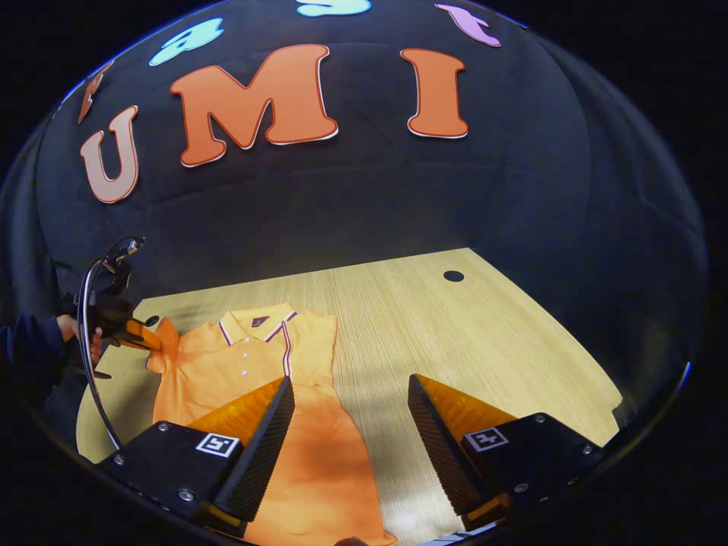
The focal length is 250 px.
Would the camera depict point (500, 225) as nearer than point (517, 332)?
No

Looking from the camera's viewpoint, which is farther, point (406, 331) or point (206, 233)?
point (206, 233)

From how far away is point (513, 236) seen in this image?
0.669 m

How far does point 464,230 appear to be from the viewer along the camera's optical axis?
2.058 feet

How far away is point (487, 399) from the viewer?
0.270m

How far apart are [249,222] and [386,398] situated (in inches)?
19.07

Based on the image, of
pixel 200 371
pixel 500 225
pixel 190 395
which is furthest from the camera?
pixel 500 225

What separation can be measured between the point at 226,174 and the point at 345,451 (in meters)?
0.582

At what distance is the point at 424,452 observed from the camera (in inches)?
8.36

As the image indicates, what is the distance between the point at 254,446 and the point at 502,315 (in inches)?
18.91

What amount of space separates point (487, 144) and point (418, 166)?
20.7 cm

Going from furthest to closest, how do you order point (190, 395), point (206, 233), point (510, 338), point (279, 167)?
point (206, 233)
point (279, 167)
point (510, 338)
point (190, 395)

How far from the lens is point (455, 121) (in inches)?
16.66

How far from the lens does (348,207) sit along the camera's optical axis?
0.529m

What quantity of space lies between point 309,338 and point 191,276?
427 mm

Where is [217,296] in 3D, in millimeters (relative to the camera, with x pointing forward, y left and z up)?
(542, 374, -66)

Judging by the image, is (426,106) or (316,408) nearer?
(316,408)

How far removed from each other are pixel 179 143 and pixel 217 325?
46.2cm

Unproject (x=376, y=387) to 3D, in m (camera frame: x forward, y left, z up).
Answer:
(0.312, -0.022, -0.183)

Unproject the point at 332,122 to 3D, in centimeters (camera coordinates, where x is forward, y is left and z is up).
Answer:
(39.2, 5.4, 33.7)

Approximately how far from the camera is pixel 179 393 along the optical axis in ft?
0.840

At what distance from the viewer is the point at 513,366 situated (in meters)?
0.312

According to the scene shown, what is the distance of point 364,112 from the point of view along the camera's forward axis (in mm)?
391
